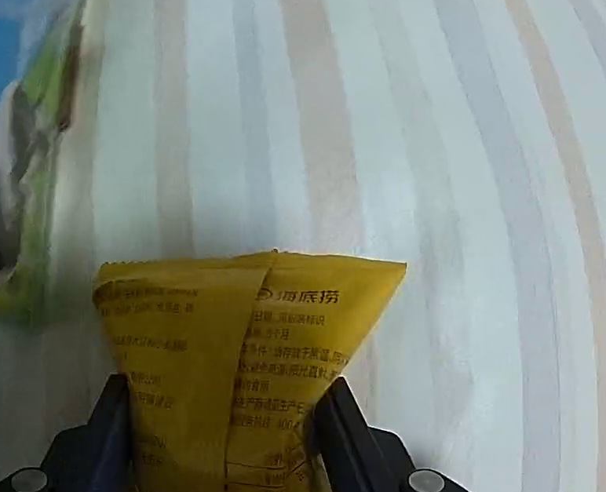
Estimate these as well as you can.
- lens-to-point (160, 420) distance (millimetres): 93
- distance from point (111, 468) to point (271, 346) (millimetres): 40
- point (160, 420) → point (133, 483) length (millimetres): 17
